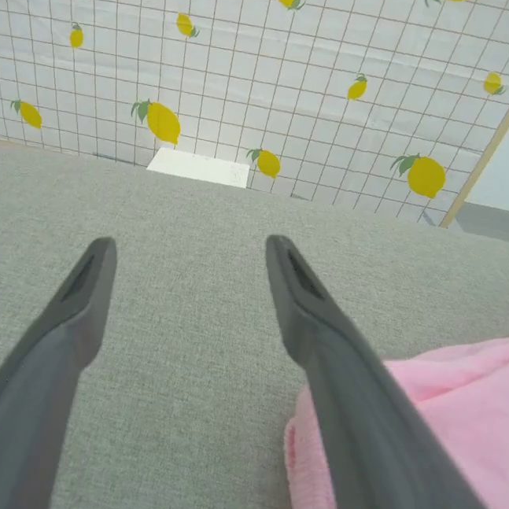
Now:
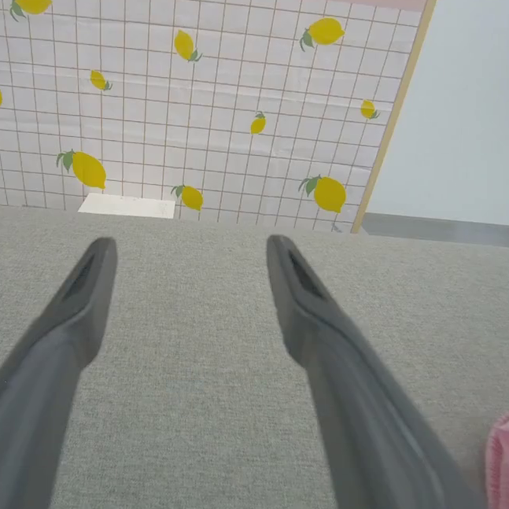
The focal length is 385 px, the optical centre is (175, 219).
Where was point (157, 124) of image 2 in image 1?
[243, 79]
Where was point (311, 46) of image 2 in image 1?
[438, 1]
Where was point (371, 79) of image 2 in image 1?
[504, 48]
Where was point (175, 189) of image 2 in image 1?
[252, 153]
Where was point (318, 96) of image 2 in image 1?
[435, 62]
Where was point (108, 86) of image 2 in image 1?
[194, 32]
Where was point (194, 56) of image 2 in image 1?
[296, 3]
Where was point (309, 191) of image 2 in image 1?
[403, 171]
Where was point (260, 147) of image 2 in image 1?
[354, 115]
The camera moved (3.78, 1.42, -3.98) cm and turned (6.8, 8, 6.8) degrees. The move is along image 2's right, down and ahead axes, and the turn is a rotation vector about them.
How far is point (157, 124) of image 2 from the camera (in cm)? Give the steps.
Same point in image 1: (243, 79)
Lens distortion: small
Without the rotation = (243, 79) rotated by (-6.8, -8, -6.8) degrees = (174, 127)
Shift in x = 174 - 157 = 17 px
Pixels from centre = 174 - 175 = -1 px
Depth = (focal length × move right - pixels from centre × move ahead) / shift = (385 × 3.78 - (-1) × (-3.98)) / 17 = (1455.3 - 3.98) / 17 = 1451.32 / 17 = 85.4 cm
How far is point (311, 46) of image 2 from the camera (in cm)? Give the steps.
Same point in image 1: (438, 1)
Lens distortion: too large to triangulate
Depth ≈ 77.5 cm
